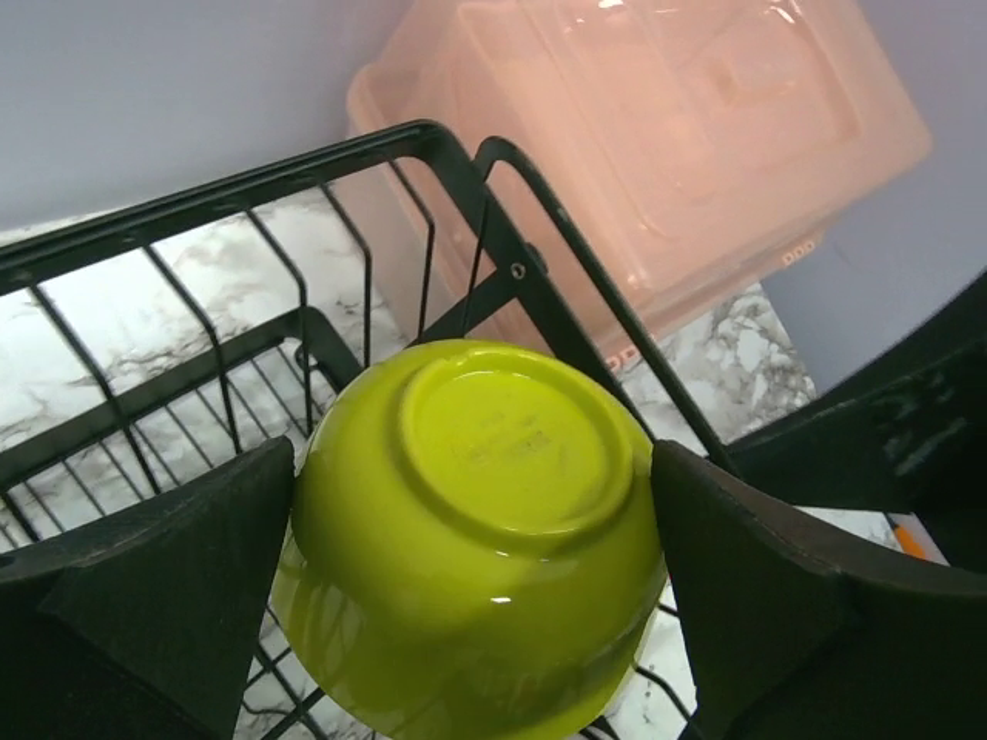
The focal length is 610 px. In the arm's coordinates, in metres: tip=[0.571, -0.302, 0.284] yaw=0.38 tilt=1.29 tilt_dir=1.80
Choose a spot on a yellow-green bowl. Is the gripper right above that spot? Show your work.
Yellow-green bowl: at (471, 578)
Spot straight below the gripper: (471, 454)
Error right in the picture ≈ -0.012 m
Error up in the picture ≈ -0.031 m
Picture right, in the arm's axes = (cos(yaw), sin(yaw)) = (cos(0.38), sin(0.38)) = (0.929, 0.371)
Picture up, in the arm's axes = (-sin(yaw), cos(yaw)) = (-0.371, 0.929)
Move = error right · picture right + error up · picture up = -0.012 · (0.929, 0.371) + (-0.031) · (-0.371, 0.929) = (0.000, -0.033) m
Target = tip + move = (0.571, -0.302) + (0.000, -0.033) = (0.571, -0.335) m
Length of the move = √(0.000² + (-0.033)²) = 0.033 m
Lined up (within 0.02 m)? 0.033 ≥ 0.02, so no
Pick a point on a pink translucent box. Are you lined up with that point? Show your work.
Pink translucent box: at (700, 131)
Spot straight below the gripper: (471, 454)
Error right in the picture ≈ 0.154 m
Error up in the picture ≈ 0.207 m
Picture right, in the arm's axes = (cos(yaw), sin(yaw)) = (cos(0.38), sin(0.38)) = (0.929, 0.371)
Picture up, in the arm's axes = (-sin(yaw), cos(yaw)) = (-0.371, 0.929)
Move = error right · picture right + error up · picture up = 0.154 · (0.929, 0.371) + 0.207 · (-0.371, 0.929) = (0.066, 0.249) m
Target = tip + move = (0.571, -0.302) + (0.066, 0.249) = (0.637, -0.053) m
Length of the move = √(0.066² + 0.249²) = 0.258 m
Lined up (within 0.02 m)? 0.258 ≥ 0.02, so no
